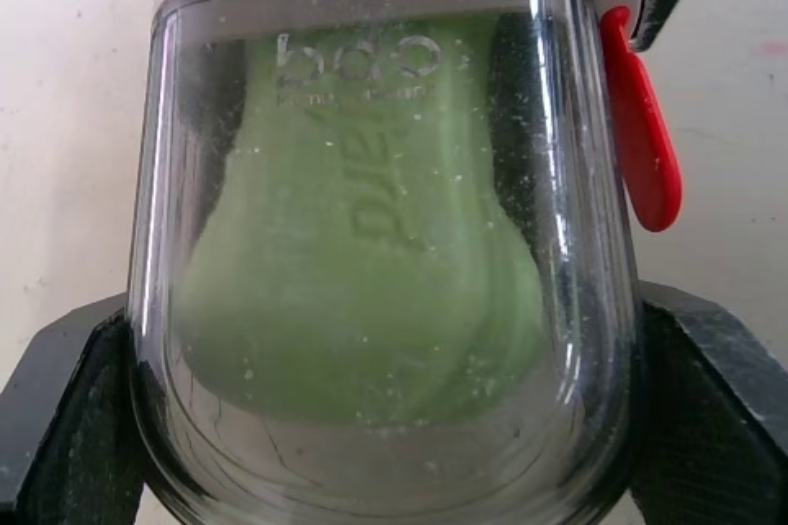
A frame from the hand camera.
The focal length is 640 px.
compared to the green soap bar, the red latch is more to the right in this shot.
Vertical direction in the photo, the green soap bar to the red latch: up.
